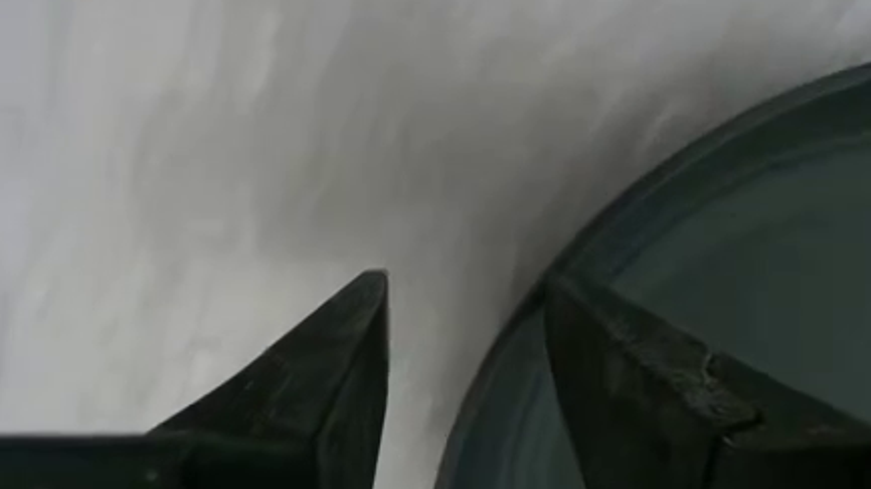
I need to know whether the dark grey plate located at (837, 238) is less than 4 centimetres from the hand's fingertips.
no
